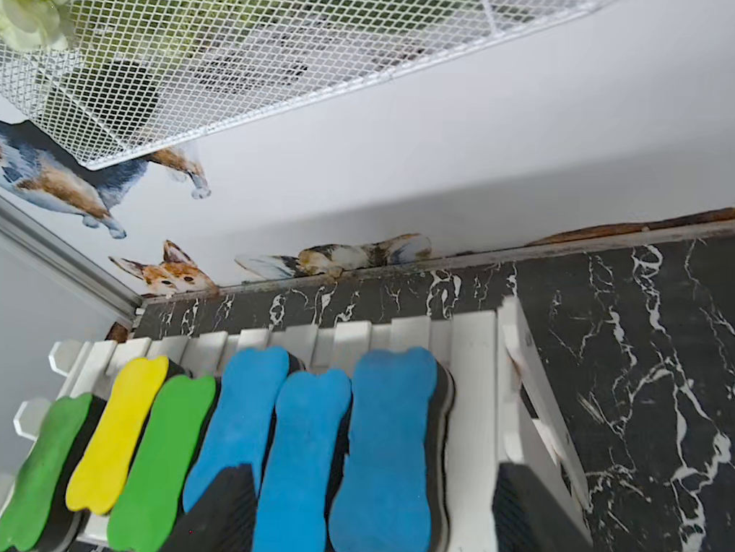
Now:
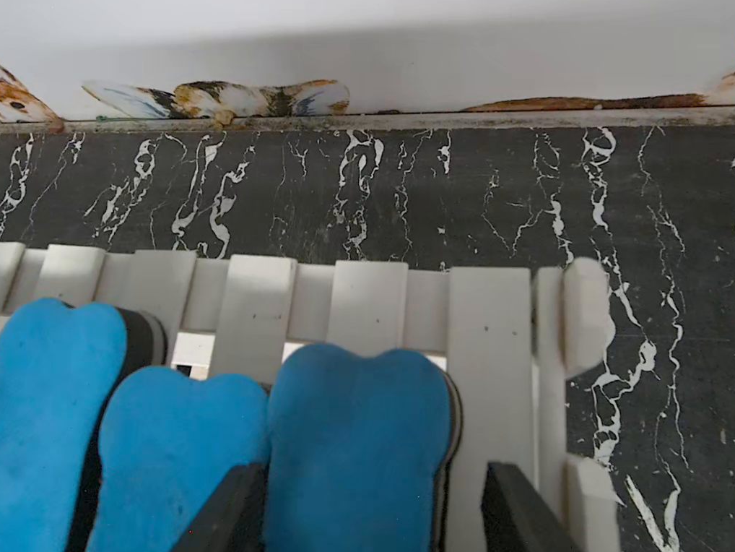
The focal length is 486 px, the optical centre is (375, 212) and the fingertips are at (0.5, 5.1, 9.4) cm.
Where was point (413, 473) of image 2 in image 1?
[418, 400]
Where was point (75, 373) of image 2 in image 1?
[264, 379]
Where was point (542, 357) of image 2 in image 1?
[498, 356]
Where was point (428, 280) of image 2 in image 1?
[441, 325]
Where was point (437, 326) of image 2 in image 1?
[446, 347]
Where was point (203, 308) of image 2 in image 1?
[322, 355]
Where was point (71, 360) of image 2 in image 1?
[261, 374]
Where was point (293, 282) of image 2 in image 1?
[369, 335]
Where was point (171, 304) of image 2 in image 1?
[305, 354]
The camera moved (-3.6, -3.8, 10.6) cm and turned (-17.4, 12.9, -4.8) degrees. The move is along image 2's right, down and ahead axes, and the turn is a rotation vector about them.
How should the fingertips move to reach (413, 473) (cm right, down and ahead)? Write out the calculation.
Match in image 1: (418, 400)
Lens distortion: small
With the camera's turn undone = (418, 400) rotated by (17.4, -12.9, 4.8) degrees = (299, 243)
Disparity in y = 243 − 473 = -230 px
Pixels from centre = 243 − 212 = 31 px
Depth = (focal length × move down − pixels from centre × move ahead) ÷ disparity = (486 × (-3.8) − 31 × 10.6) ÷ (-230) = (-1846.8 − 328.6) ÷ (-230) = -2175.4 ÷ (-230) = 9.5 cm
Right of the camera ≈ 0.7 cm
Down from the camera ≈ 4.8 cm
From the fingertips = (right, down, depth) − fingertips = (0.7, 4.8, 9.5) − (0.5, 5.1, 9.4) = (0.2, -0.3, 0.1) cm
Is that point where the fingertips would close? yes
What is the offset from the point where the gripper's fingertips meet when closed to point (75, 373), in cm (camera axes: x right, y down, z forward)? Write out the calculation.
Match in image 1: (264, 379)
Lens distortion: small
With the camera's turn undone = (264, 379) rotated by (17.4, -12.9, 4.8) degrees = (141, 217)
Disparity in y = 217 − 373 = -156 px
Pixels from centre = 217 − 212 = 5 px
Depth = (focal length × move down − pixels from centre × move ahead) ÷ disparity = (486 × (-3.8) − 5 × 10.6) ÷ (-156) = (-1846.8 − 53) ÷ (-156) = -1899.8 ÷ (-156) = 12.2 cm
Right of the camera ≈ -7.5 cm
Down from the camera ≈ 3.8 cm
From the fingertips = (right, down, depth) − fingertips = (-7.5, 3.8, 12.2) − (0.5, 5.1, 9.4) = (-8.0, -1.3, 2.8) cm
Is that point where the fingertips would close? no
